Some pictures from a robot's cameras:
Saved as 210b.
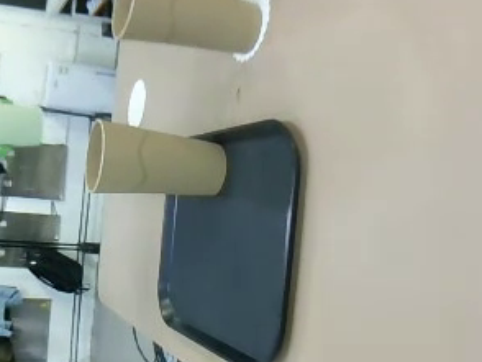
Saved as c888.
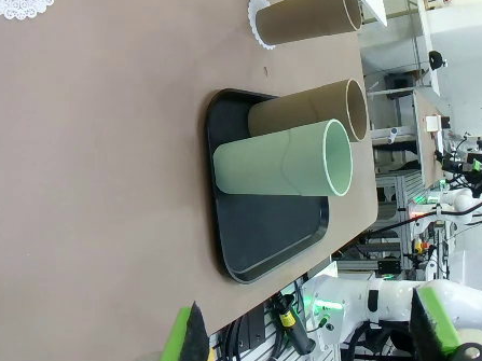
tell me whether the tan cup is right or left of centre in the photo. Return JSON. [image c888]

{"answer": "right"}

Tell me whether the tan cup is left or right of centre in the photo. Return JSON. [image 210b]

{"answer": "left"}

